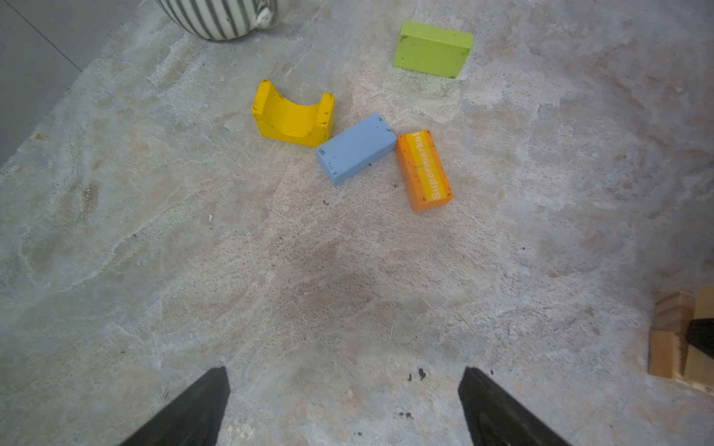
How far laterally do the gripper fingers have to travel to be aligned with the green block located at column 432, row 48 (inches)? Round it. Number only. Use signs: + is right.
3
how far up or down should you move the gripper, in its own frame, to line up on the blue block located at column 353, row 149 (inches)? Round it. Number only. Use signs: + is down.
-2
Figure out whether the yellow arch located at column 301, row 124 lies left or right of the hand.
left
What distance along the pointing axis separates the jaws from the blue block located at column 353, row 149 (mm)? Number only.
143
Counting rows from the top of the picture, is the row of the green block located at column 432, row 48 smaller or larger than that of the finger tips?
smaller
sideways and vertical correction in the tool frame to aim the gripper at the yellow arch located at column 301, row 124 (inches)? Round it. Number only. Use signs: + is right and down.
[-1, -3]
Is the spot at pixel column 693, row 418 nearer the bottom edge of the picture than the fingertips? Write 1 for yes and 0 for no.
1
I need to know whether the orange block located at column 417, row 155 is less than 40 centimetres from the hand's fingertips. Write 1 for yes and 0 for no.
1
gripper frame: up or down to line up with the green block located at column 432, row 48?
up
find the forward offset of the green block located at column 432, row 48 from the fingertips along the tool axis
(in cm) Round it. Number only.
20
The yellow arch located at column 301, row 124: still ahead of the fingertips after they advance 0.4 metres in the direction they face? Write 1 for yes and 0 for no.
0
